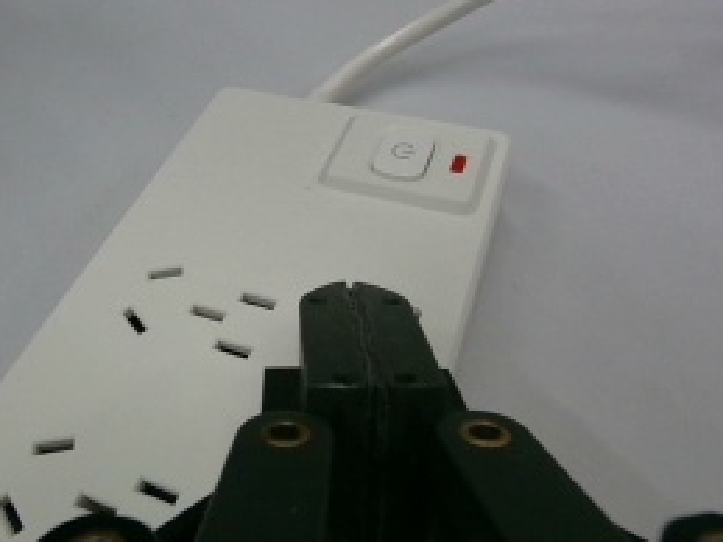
Q: What's the minimum gripper opening that fits around the power button at (403, 152)? [cm] Digits only.
A: 1.3
